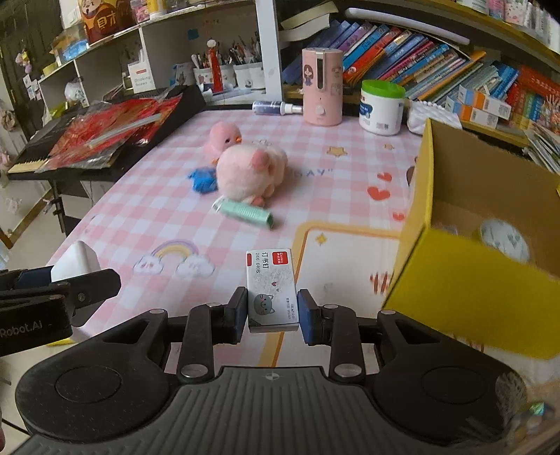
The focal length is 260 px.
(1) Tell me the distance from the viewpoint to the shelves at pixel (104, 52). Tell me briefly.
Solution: Looking through the camera, the shelves at pixel (104, 52) is about 75.8 cm away.
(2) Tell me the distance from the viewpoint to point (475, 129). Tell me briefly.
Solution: Looking through the camera, point (475, 129) is about 46.3 cm away.
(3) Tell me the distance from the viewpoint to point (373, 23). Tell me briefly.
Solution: Looking through the camera, point (373, 23) is about 44.1 cm away.
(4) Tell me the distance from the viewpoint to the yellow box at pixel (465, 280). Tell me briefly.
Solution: Looking through the camera, the yellow box at pixel (465, 280) is about 15.0 cm away.
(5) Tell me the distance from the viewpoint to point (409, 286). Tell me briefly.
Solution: Looking through the camera, point (409, 286) is about 18.7 cm away.
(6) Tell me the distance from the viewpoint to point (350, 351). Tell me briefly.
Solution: Looking through the camera, point (350, 351) is about 6.5 cm away.
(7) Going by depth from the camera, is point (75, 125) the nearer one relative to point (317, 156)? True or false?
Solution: False.
